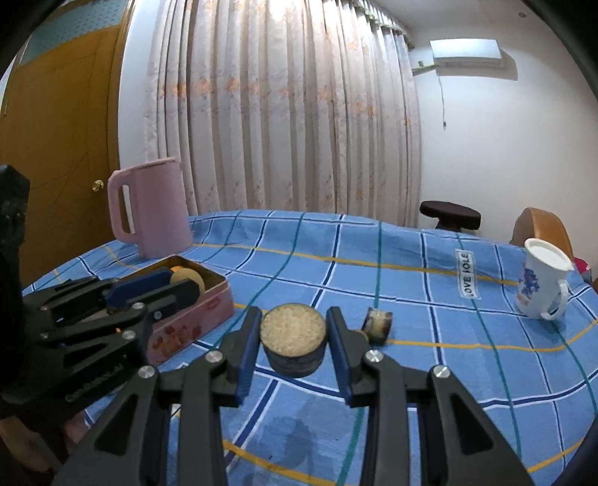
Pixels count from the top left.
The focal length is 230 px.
Prompt: distance from camera to the spot at column 250, row 169? Roughly is fine.
Response: 1.19 metres.

Prompt: distance from camera to the spot at column 321, row 79? Roughly is fine.
Response: 1.12 metres.

Prompt: distance from camera to the spot at column 428, row 268? Roughly is fine.
Response: 0.32 metres.

Prompt: distance from camera to the spot at column 118, row 343? Roughly is fine.
Response: 0.07 metres.

